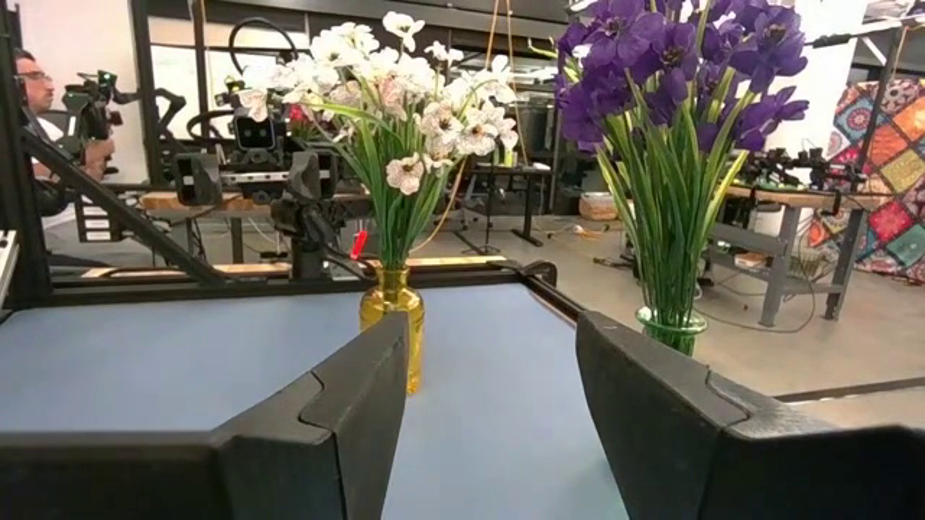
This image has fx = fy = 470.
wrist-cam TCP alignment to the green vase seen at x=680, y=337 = 5.6 inches right, 4.4 inches down.
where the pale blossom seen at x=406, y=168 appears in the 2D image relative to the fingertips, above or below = Above.
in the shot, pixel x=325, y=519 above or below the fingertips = Below.
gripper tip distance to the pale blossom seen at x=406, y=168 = 11.2 inches.
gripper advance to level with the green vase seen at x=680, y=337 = 7.5 inches.
